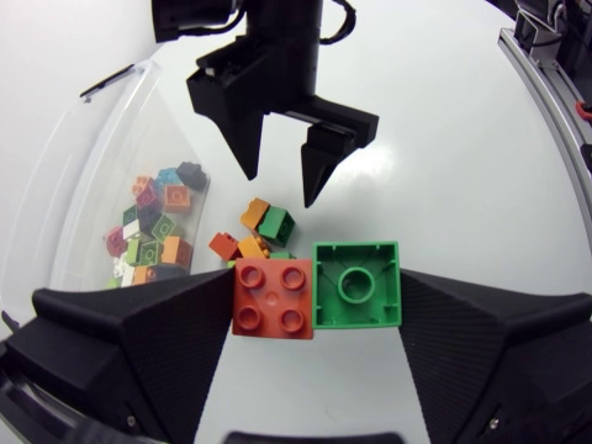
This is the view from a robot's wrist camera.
The range from the camera to the surface at (334, 128) is 189 mm.
As for the surface at (247, 374) and the surface at (397, 56), the farther away is the surface at (397, 56).
In this image, the depth of the surface at (501, 14) is roughly 368 mm.
In camera coordinates, the surface at (296, 378) has a depth of 240 mm.
The depth of the surface at (232, 189) is 345 mm.
